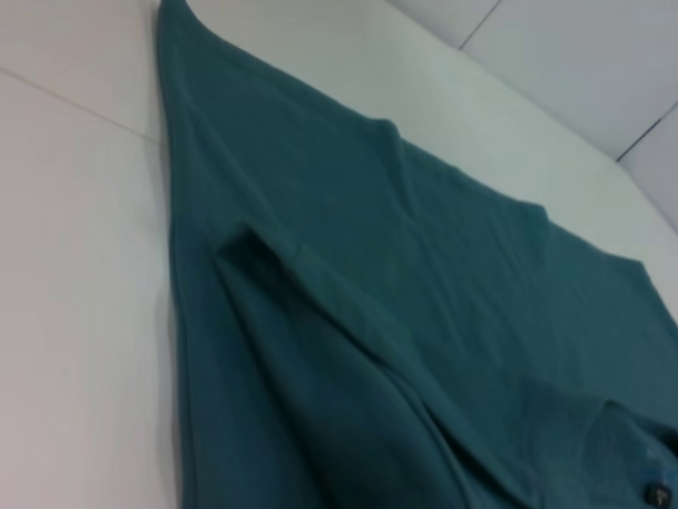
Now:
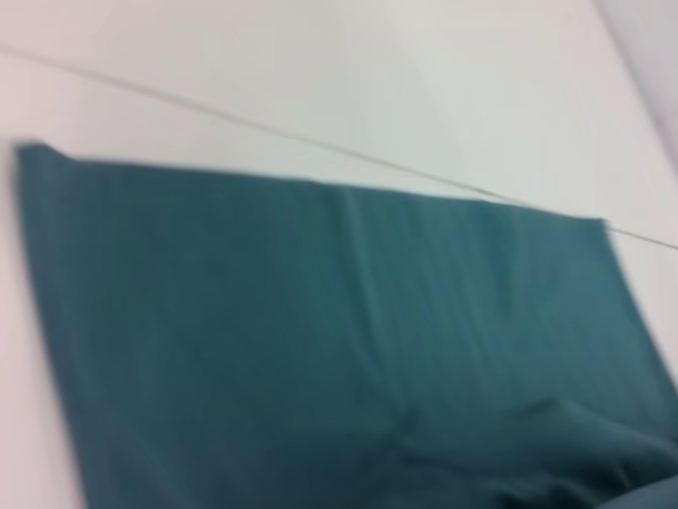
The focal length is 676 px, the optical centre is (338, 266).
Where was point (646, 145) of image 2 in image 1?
out of view
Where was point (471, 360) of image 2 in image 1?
out of view
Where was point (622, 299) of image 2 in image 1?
out of view
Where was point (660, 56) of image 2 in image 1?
out of view
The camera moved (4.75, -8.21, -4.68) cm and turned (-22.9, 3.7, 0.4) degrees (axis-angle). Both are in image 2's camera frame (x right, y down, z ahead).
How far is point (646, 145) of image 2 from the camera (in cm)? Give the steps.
Same point in image 1: out of view, so can't triangulate
Estimated depth ≈ 86.3 cm
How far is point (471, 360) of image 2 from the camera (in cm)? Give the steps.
Same point in image 1: out of view, so can't triangulate
Estimated depth ≈ 43.0 cm
